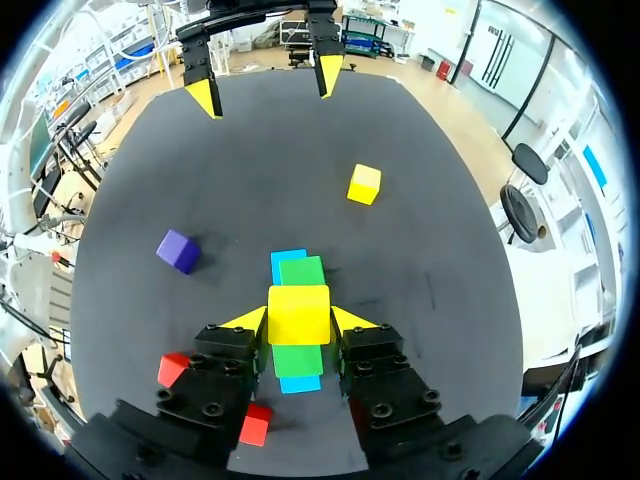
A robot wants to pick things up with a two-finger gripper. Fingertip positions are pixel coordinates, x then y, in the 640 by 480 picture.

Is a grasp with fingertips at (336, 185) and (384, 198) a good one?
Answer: Yes

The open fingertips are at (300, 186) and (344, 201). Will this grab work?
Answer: No

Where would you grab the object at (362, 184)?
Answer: [[340, 182], [382, 195]]

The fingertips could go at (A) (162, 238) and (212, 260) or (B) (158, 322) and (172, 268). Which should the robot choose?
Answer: A

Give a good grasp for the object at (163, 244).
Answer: [[182, 222], [189, 292]]

